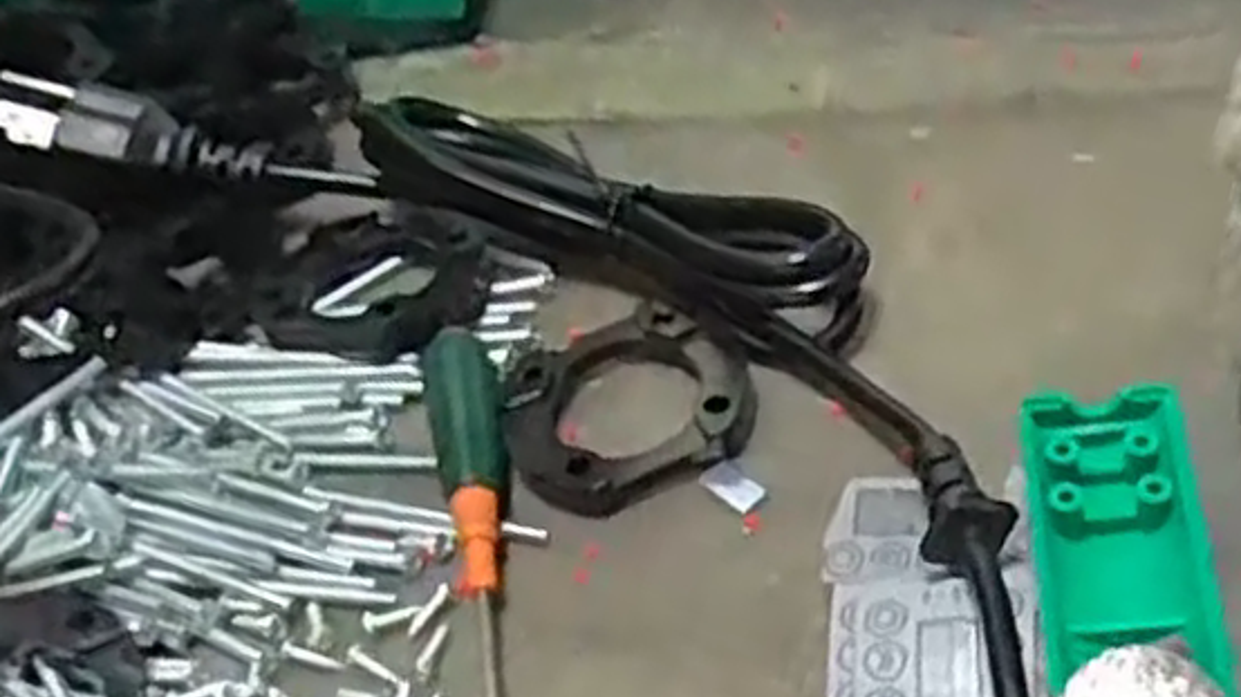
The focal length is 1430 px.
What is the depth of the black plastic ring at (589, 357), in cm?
34.0
